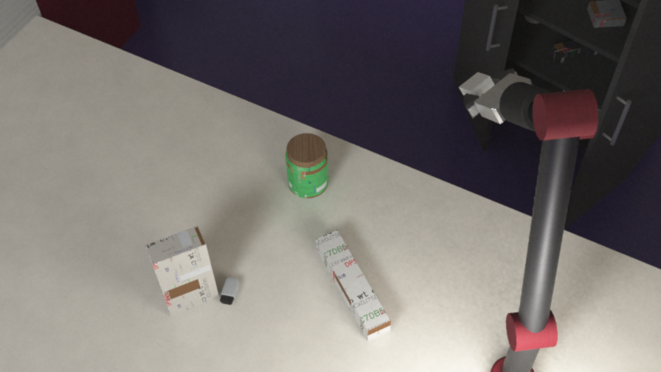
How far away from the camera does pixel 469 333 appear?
1.459 m

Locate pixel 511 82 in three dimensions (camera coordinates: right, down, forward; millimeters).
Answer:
(281, -161, 1331)

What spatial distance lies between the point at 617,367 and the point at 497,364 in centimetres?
20.8

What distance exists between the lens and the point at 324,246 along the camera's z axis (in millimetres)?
1518

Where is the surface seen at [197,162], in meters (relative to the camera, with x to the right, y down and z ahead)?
(-0.261, -0.047, 1.682)

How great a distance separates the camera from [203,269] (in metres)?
1.415

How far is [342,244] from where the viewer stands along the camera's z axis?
152.0 centimetres

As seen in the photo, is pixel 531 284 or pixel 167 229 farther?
pixel 167 229

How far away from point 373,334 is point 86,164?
668 mm

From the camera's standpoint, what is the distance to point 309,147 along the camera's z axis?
1558 mm

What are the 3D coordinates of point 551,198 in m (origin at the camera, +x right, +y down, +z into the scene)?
(0.273, 0.016, 1.061)

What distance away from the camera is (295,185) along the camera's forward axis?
1.599 meters

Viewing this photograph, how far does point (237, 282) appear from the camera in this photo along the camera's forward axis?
1.505 meters

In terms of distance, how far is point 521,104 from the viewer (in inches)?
48.79

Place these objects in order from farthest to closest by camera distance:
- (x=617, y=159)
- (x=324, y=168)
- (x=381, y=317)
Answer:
(x=617, y=159) → (x=324, y=168) → (x=381, y=317)

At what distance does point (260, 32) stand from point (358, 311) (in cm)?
164.3

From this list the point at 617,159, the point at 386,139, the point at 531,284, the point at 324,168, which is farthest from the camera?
the point at 386,139

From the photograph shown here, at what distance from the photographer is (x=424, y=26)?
289.3cm

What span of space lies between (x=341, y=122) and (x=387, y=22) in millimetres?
468

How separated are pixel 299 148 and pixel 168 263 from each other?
1.116 ft

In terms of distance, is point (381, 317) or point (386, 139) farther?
point (386, 139)

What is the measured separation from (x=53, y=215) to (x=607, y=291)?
3.345ft

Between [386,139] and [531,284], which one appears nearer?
[531,284]
